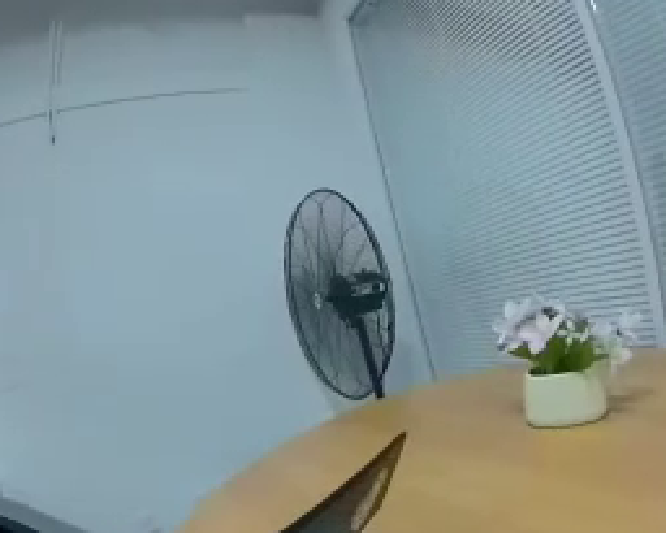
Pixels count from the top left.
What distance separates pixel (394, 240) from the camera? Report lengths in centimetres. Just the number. 181.1
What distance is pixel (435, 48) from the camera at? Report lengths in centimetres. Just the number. 137.1
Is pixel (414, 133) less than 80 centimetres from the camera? no
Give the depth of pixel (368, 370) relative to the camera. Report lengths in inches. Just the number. 59.0
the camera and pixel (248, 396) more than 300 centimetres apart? no
